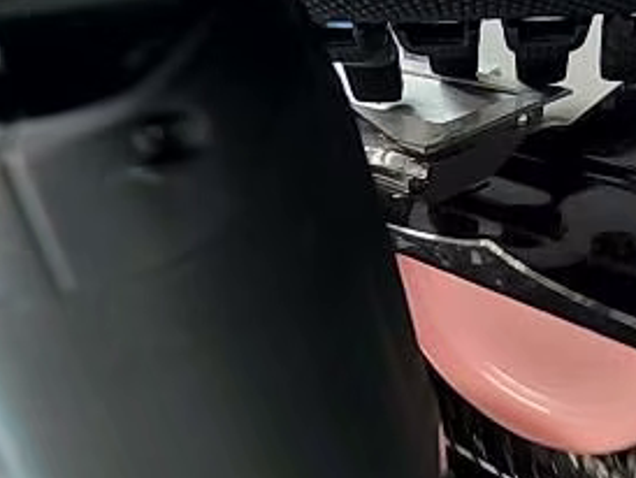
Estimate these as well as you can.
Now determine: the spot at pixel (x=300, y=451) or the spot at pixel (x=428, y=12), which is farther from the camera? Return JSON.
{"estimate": "spot at pixel (x=428, y=12)"}

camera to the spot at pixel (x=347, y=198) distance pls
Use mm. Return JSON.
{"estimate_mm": 65}

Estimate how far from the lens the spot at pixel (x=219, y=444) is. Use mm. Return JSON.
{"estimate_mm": 61}

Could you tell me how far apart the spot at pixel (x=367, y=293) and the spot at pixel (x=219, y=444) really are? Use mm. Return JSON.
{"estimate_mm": 18}

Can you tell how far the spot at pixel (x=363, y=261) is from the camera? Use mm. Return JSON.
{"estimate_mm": 67}

